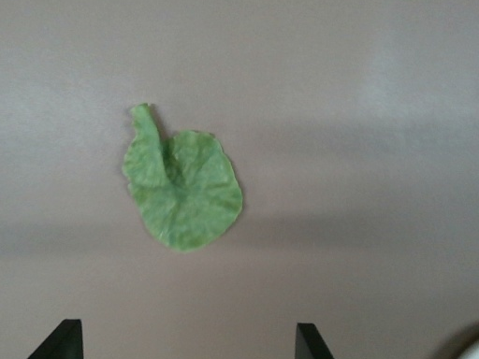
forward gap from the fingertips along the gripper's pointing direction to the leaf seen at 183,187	0.192 m
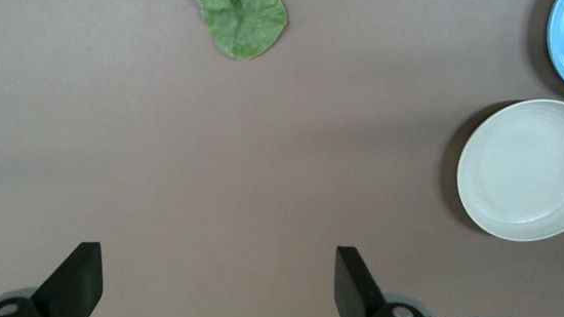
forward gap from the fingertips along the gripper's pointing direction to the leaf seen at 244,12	0.364 m
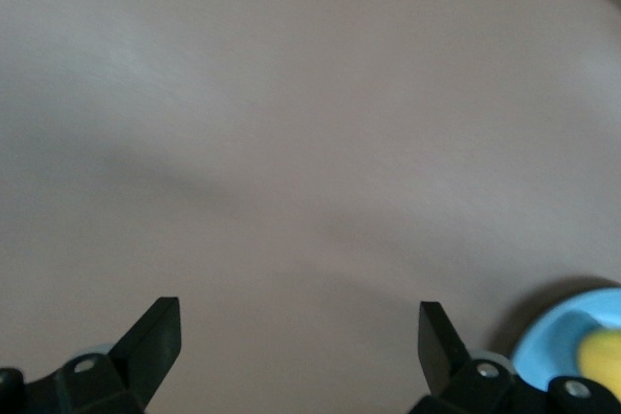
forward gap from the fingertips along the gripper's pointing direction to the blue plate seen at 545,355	0.186 m
